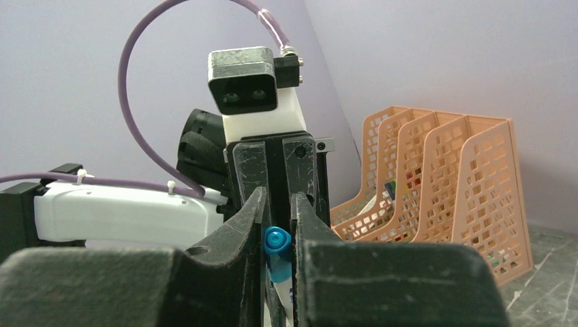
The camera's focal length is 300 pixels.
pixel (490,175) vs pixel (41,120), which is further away pixel (41,120)
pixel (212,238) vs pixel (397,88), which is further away pixel (397,88)
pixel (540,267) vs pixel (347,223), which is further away pixel (347,223)
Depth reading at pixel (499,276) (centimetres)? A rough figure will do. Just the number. 49
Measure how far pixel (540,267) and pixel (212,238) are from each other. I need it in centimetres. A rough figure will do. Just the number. 59
